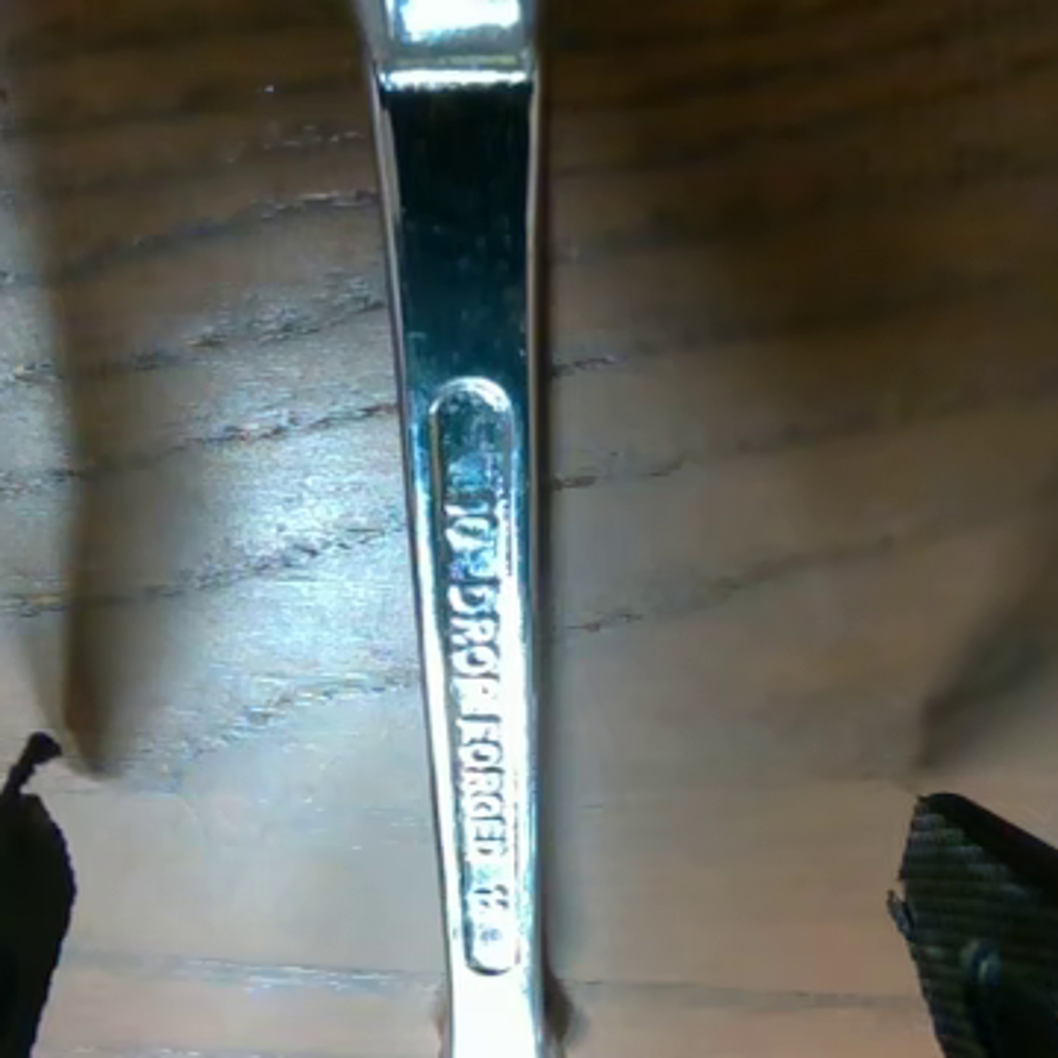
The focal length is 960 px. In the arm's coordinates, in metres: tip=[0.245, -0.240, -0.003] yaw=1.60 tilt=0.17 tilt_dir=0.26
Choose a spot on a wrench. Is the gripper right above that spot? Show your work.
Wrench: at (448, 45)
Where the gripper would land: (473, 843)
Error right in the image ~ -0.001 m
Error up in the image ~ 0.073 m
Image right, in the arm's axes = (cos(yaw), sin(yaw)) = (cos(1.60), sin(1.60)) = (-0.029, 1.000)
Image up, in the arm's axes = (-sin(yaw), cos(yaw)) = (-1.000, -0.029)
Move = error right * image right + error up * image up = -0.001 * (-0.029, 1.000) + 0.073 * (-1.000, -0.029) = (-0.073, -0.003) m
New position = tip + move = (0.245, -0.240) + (-0.073, -0.003) = (0.172, -0.243) m
Distance to move = sqrt((-0.073)**2 + (-0.003)**2) = 0.073 m
Lined up (within 0.02 m)? 0.073 >= 0.02, so no
